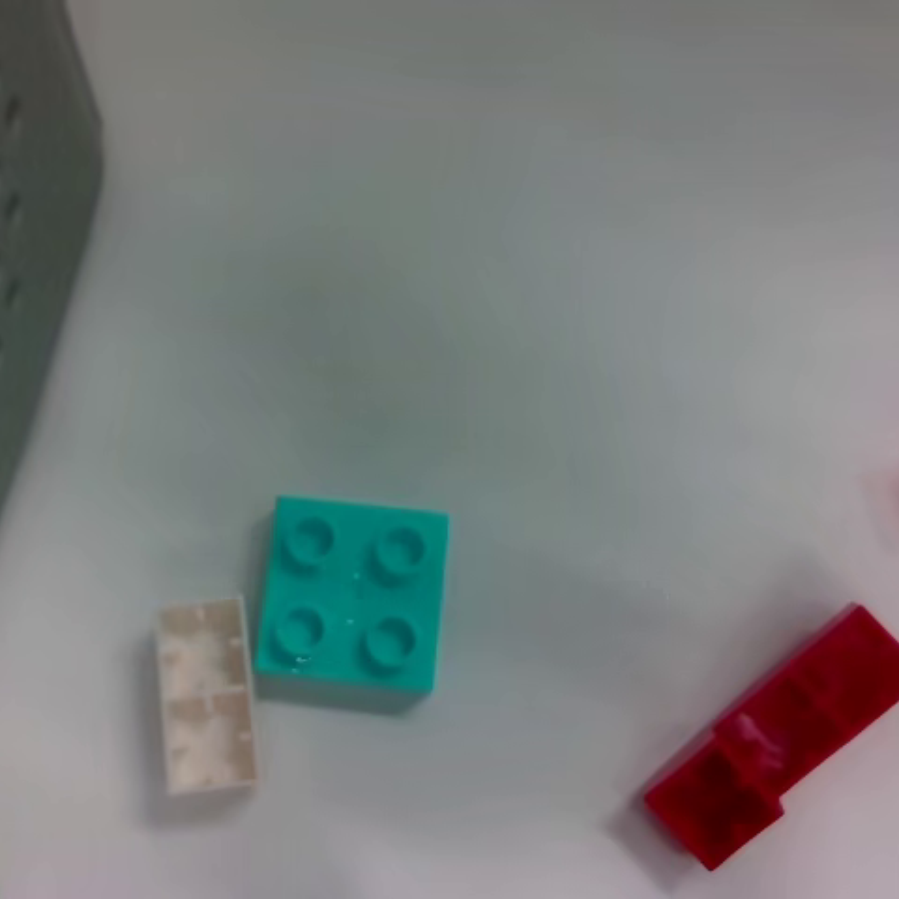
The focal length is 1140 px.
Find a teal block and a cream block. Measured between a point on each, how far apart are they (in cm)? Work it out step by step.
Teal block: pixel (353, 598), depth ≈ 19.8 cm
Cream block: pixel (208, 697), depth ≈ 19.5 cm
Offset across the image ≈ 3.0 cm
Depth offset = 19.8 − 19.5 = 0.3 cm
Total distance = √(offset across the image² + depth offset²) = √(3.0² + 0.3²) = 3.0 cm
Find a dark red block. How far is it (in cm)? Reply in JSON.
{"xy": [789, 731], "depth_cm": 18.8}
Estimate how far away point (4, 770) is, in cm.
20.2
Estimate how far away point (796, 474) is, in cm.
20.8
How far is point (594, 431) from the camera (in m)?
0.21
